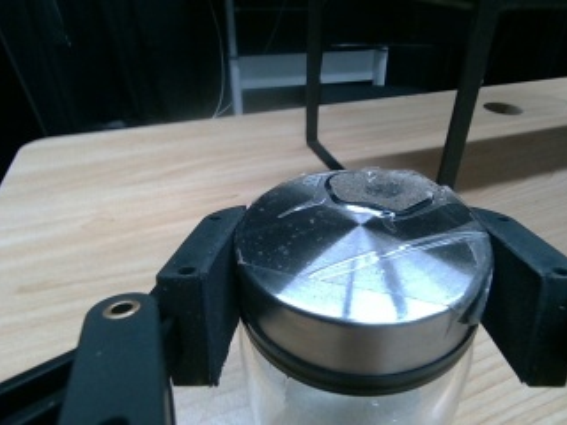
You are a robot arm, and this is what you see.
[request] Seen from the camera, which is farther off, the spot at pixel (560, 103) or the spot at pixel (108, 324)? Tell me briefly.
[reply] The spot at pixel (560, 103), by depth.
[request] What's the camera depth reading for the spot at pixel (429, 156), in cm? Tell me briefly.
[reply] 41.2 cm.
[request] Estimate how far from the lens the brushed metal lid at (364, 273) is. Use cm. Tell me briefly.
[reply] 6.9 cm.
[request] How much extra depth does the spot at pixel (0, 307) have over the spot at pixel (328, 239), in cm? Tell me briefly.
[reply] 16.4 cm more distance.
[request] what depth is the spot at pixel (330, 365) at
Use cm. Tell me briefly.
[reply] 6.7 cm from the camera.
